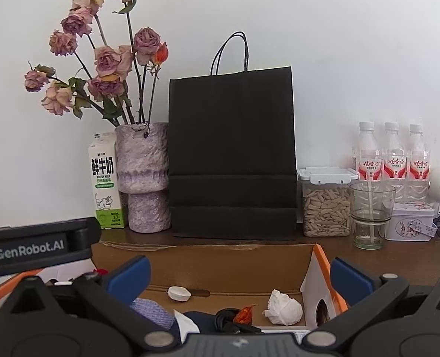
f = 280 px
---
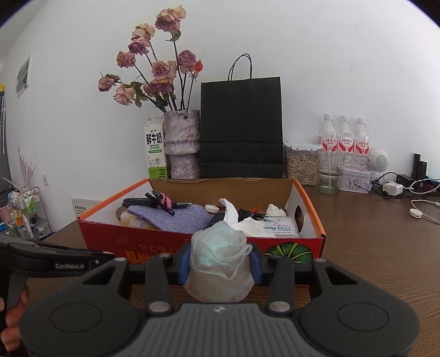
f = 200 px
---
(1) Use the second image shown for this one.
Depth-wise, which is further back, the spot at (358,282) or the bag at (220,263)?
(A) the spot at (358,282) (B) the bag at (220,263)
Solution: B
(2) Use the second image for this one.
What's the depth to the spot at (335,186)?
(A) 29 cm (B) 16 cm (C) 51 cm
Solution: C
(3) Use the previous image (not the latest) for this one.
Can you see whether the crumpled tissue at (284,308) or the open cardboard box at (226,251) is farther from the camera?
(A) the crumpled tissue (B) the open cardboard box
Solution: B
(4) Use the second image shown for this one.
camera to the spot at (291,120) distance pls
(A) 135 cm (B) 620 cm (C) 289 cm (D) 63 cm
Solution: D
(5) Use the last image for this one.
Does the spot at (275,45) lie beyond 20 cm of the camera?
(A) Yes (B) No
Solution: A
